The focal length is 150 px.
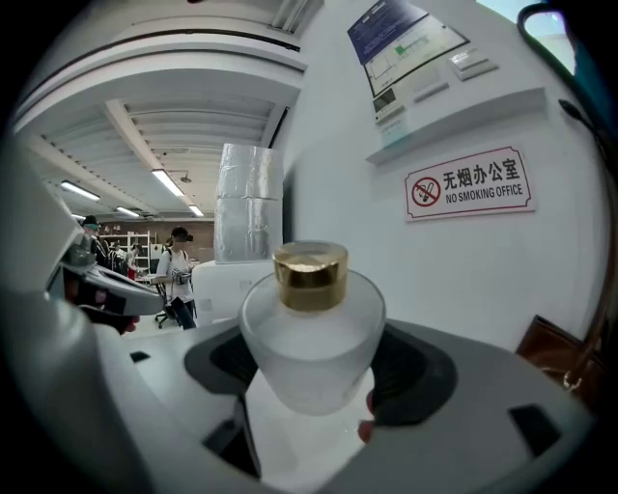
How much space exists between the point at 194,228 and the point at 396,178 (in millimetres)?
6421

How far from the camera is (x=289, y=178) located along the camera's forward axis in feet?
3.191

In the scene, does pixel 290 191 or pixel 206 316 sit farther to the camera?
pixel 290 191

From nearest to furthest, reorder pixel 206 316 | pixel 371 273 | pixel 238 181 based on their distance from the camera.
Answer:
pixel 371 273, pixel 206 316, pixel 238 181

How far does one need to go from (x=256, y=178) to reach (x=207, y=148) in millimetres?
1997

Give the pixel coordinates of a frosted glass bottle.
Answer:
(312, 328)

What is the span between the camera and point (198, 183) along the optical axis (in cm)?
272.3

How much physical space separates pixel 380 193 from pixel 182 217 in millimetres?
6421

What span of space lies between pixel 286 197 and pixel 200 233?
5519 millimetres

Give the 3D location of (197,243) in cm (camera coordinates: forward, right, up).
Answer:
(467.3, -436.2, 11.4)

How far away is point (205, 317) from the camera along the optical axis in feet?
1.812

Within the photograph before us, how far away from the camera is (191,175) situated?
2.337 metres

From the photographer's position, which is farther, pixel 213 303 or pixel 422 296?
pixel 213 303

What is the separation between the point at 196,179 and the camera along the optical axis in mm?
2560

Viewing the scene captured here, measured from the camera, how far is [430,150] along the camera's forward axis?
0.229 meters

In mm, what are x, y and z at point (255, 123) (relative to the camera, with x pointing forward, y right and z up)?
(1441, -724, 1559)

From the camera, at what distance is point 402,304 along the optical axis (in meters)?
0.299

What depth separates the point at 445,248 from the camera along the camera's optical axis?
0.223 metres
